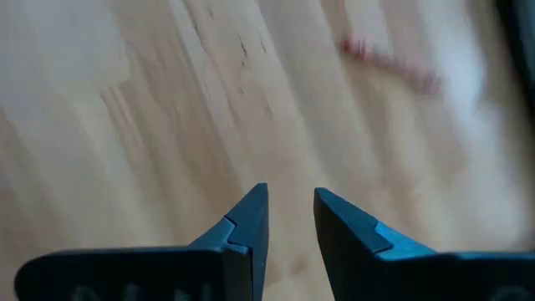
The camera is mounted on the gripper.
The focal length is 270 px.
**What is the full left/right, up/down, forward/back move of the jaws toward the blurred red crayon near [389, 61]?**
7.9 centimetres to the right, 4.7 centimetres up and 12.2 centimetres forward

